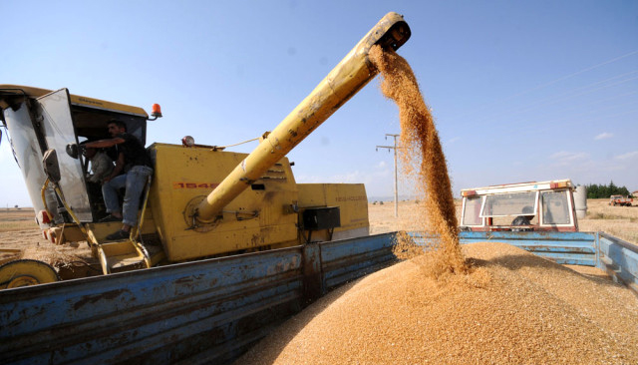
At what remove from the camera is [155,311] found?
82.4 inches

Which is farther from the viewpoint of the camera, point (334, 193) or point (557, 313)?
point (334, 193)

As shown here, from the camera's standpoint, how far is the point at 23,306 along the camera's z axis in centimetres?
165

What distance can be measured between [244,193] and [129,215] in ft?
3.89

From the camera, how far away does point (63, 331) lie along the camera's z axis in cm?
176

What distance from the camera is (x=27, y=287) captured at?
1.65 m

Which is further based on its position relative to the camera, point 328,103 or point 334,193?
point 334,193

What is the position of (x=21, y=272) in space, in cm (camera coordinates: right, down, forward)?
(-227, 69, 230)

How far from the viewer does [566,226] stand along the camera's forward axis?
4.85 meters

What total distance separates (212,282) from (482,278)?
6.94 feet

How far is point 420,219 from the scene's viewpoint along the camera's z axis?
2.82 metres

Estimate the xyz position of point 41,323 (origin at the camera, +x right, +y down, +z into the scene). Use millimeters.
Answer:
(-1557, 791, 1692)

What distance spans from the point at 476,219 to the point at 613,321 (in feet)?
11.9

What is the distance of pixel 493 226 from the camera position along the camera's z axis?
5.34m

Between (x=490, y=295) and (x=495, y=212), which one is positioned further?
(x=495, y=212)

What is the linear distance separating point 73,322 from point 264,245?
7.08 ft

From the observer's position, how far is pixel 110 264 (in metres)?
2.57

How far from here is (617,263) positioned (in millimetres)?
3475

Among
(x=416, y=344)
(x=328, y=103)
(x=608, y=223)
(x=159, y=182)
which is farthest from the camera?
(x=608, y=223)

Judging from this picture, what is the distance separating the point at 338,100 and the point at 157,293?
194cm

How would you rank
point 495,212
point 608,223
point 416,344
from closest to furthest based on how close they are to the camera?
point 416,344 < point 495,212 < point 608,223

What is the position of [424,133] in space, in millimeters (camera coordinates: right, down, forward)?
(876, -411, 2512)

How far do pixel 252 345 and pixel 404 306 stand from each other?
4.29ft
